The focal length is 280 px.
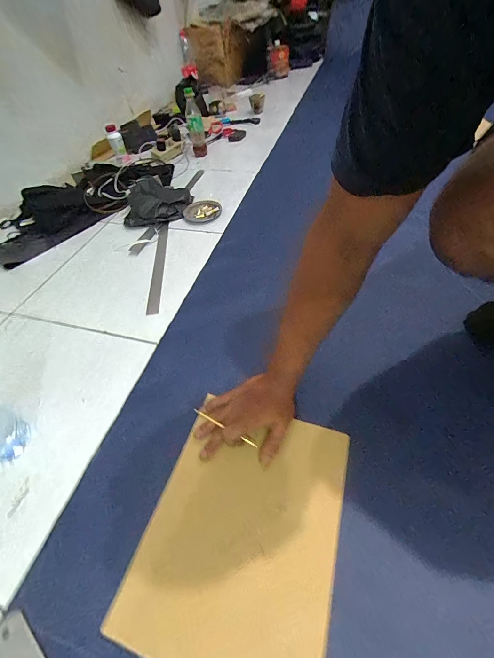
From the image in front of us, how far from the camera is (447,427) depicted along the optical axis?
17.46 inches

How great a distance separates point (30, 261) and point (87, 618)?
0.792 m

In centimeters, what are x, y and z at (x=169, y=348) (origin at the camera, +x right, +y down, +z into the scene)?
(-15.3, 3.8, 55.5)

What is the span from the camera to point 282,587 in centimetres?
32.9

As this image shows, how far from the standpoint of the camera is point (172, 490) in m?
0.392

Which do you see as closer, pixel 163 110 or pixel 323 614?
pixel 323 614

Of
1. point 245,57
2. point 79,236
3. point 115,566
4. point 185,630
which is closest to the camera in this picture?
point 185,630

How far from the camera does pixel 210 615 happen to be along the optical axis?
31.1 cm

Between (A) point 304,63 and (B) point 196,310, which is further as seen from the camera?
(A) point 304,63

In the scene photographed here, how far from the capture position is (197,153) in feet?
3.708

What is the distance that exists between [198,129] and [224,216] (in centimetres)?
55.3

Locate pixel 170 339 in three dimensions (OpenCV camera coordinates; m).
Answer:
(-0.153, 0.020, 0.565)

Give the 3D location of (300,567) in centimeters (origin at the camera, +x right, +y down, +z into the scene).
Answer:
(6.4, 28.8, 33.9)

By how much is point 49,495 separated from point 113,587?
16.2 centimetres

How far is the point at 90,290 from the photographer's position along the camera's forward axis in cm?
70.1

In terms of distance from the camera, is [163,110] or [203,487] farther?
[163,110]

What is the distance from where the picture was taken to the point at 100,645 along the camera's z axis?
0.311m

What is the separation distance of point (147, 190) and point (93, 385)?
0.614 meters

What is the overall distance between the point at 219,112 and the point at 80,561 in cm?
178.8

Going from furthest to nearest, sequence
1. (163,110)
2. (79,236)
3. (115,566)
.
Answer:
(163,110)
(79,236)
(115,566)

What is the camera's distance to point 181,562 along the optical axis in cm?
33.9

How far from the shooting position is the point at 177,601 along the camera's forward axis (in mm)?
318

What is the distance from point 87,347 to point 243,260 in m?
0.409
